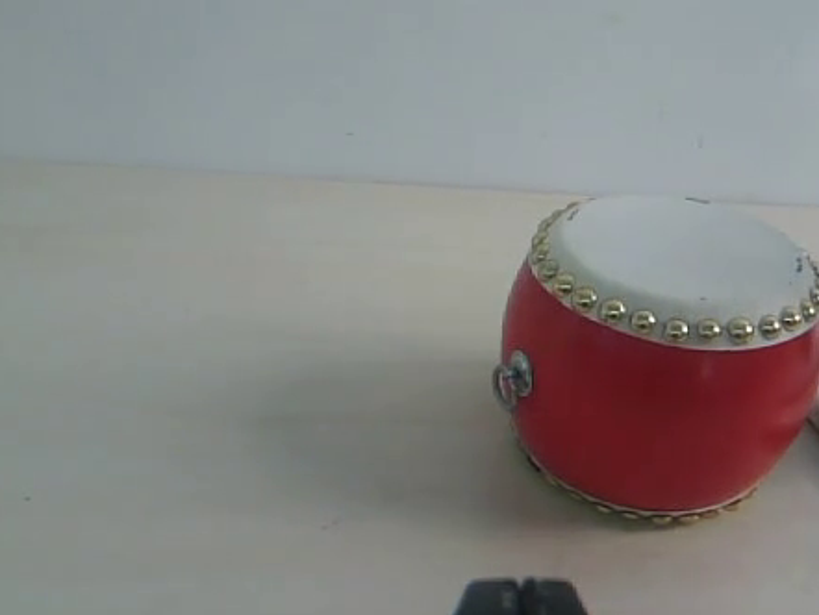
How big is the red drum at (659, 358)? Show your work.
True size ≈ 14.7 cm
Endpoints: (631, 516), (689, 199)
Apparent size = sqrt((689 - 631)^2 + (516 - 199)^2) = 322 px
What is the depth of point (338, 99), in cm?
64.0
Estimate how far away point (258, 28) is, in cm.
60.7
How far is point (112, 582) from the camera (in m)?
0.34
